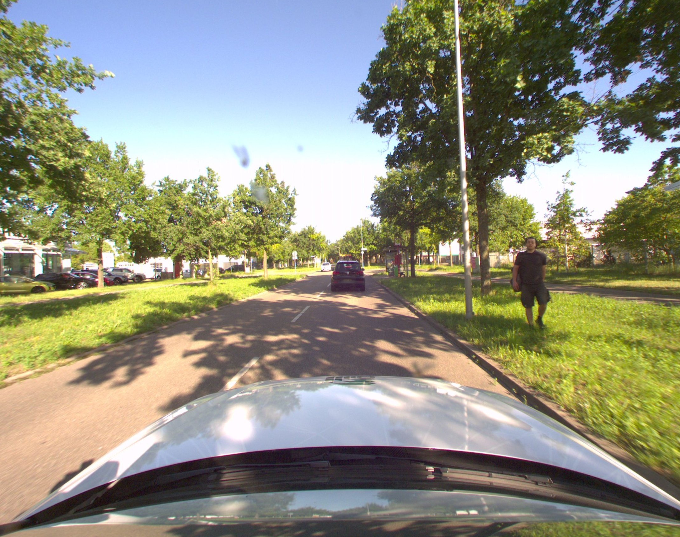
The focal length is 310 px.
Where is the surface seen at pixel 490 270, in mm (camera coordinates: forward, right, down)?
(10285, 5104, 69)

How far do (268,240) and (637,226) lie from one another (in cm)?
2658

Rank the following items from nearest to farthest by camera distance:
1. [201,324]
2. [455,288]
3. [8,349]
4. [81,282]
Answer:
1. [8,349]
2. [201,324]
3. [455,288]
4. [81,282]

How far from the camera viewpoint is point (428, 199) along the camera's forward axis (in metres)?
20.6

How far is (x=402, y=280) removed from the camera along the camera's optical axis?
790 inches

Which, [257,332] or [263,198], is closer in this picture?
[257,332]

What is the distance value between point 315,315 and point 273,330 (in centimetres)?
207

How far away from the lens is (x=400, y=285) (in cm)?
1615

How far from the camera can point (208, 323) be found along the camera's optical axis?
28.6ft

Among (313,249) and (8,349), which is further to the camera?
(313,249)

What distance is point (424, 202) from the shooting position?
20174 mm

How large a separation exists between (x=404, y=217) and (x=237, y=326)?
17027 mm

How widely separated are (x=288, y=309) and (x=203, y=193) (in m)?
10.4

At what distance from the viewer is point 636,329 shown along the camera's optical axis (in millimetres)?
5303

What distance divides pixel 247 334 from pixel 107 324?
4206 mm

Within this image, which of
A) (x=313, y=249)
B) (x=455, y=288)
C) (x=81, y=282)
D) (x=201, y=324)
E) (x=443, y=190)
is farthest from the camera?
(x=313, y=249)

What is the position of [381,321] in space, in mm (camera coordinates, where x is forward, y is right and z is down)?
(7851, 1073, 1336)

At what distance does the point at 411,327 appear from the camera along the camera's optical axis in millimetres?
7171

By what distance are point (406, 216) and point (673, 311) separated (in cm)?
1694

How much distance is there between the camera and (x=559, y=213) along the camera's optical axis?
16867 millimetres

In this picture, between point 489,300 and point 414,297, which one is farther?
point 414,297

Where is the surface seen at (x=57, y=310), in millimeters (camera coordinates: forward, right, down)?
(11520, -10380, 1527)

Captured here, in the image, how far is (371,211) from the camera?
70.0 ft
